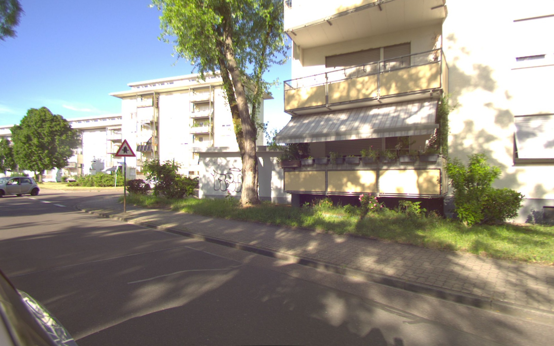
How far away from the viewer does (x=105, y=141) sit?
63345mm

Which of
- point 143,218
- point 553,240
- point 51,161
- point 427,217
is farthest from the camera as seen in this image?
point 51,161

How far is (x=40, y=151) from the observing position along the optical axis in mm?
41902

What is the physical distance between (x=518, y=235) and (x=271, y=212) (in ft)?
20.0

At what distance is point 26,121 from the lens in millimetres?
44314

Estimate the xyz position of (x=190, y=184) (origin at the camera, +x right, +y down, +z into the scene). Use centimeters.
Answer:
(-438, 64, 1541)

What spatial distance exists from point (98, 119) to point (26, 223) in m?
65.4

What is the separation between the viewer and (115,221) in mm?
10251

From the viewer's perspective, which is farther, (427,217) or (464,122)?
(464,122)

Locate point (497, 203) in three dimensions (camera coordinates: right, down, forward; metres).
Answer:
(5.40, 0.74, 6.92)

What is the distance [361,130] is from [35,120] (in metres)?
51.5

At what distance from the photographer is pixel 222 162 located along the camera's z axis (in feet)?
48.9

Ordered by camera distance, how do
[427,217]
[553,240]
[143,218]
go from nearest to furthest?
[553,240] < [427,217] < [143,218]

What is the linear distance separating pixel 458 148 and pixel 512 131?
137 cm

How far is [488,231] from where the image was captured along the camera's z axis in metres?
6.27

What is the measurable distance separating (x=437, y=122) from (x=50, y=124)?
171ft

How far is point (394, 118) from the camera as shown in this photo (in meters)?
7.82

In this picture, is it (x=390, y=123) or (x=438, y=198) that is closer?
(x=390, y=123)

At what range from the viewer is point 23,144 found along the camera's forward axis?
41077 millimetres

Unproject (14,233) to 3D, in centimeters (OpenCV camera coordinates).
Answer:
(-676, 158, 755)

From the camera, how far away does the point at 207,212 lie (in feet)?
34.8

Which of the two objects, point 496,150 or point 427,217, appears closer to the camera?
point 427,217

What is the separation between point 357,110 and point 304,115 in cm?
193
